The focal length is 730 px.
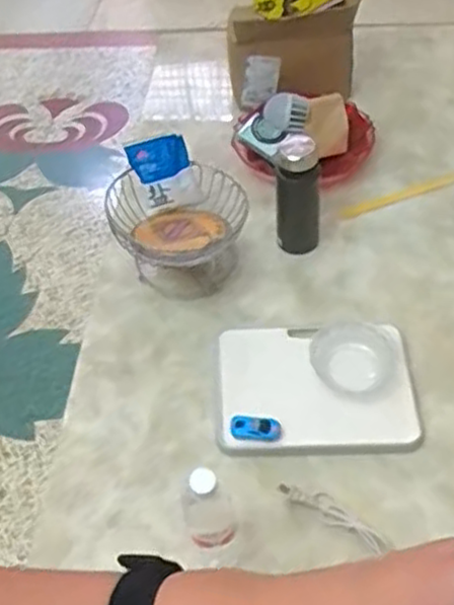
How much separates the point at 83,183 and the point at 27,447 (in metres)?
0.91

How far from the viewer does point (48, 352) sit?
1.84m

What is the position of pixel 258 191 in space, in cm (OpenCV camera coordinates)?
(6.5, -22.8, 147.3)

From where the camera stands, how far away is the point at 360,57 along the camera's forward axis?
170.8cm

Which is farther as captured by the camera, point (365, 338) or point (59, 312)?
point (59, 312)

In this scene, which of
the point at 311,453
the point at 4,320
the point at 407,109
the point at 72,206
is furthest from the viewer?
the point at 72,206

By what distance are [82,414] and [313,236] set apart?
20.47 inches

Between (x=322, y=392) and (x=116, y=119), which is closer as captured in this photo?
(x=322, y=392)

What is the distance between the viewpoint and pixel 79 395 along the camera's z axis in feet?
3.92

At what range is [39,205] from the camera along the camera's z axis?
218.5cm

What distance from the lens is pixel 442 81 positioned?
1.66 meters

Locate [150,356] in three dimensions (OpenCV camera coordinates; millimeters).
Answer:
(-131, 91, 1246)

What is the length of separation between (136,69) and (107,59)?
0.23m

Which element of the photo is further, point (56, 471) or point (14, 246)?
point (14, 246)

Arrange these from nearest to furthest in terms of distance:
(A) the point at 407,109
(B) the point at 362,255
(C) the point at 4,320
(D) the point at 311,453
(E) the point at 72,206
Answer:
(D) the point at 311,453, (B) the point at 362,255, (A) the point at 407,109, (C) the point at 4,320, (E) the point at 72,206

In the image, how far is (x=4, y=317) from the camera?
1906 mm

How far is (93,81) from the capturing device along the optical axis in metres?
2.54

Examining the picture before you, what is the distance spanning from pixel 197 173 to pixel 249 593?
1.10 meters

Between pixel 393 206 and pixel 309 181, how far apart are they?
22.9 cm

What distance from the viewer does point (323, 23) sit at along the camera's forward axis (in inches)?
57.88

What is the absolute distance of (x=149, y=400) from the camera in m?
1.18

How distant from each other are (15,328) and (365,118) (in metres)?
1.03

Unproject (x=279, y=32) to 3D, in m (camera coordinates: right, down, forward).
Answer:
(0.109, -0.560, 1.474)
